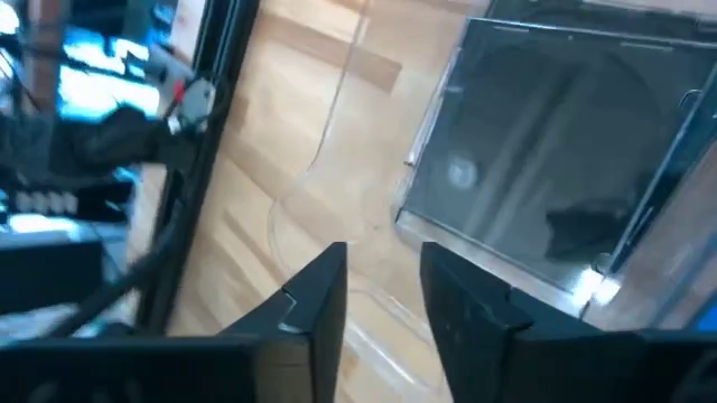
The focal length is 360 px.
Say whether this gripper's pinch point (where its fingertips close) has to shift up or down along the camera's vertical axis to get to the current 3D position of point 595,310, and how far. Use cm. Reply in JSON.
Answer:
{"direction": "down", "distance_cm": 4.2}

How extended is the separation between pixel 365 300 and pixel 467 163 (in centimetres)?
14.0

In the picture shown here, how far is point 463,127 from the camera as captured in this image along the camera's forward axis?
9.78 inches

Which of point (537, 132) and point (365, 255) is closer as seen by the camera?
point (537, 132)

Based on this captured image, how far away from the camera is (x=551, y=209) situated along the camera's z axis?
21.5 cm

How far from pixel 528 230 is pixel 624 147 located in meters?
0.067

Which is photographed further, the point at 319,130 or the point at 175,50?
the point at 175,50

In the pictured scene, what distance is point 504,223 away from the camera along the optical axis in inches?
9.13

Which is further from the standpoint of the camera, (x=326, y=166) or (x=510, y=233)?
(x=326, y=166)

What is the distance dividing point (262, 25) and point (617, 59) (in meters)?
0.324

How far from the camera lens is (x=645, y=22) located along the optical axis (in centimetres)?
18.5

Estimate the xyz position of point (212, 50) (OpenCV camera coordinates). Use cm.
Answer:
(-16.8, -17.6, 42.0)

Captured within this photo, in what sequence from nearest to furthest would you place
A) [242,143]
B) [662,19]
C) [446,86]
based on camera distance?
[662,19]
[446,86]
[242,143]

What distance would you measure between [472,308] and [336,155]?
261mm

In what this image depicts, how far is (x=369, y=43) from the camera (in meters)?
0.295

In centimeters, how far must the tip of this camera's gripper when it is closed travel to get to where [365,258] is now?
19.6

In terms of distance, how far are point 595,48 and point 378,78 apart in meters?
0.148

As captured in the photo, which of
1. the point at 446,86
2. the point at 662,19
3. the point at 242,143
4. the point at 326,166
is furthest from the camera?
the point at 242,143

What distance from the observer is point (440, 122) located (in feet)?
0.848

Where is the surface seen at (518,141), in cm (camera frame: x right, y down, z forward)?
(10.0, -3.8, 22.6)

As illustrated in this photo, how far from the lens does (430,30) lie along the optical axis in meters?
0.261

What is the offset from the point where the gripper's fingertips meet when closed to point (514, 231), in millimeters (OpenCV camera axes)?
(88, -1, 119)

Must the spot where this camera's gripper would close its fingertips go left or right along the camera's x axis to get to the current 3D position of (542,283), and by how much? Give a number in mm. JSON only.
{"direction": "right", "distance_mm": 102}

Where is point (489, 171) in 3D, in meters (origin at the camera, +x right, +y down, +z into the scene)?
(0.086, -0.020, 0.238)

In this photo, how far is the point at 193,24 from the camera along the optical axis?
44.5cm

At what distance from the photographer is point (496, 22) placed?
0.232 metres

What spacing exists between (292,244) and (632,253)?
26.9 cm
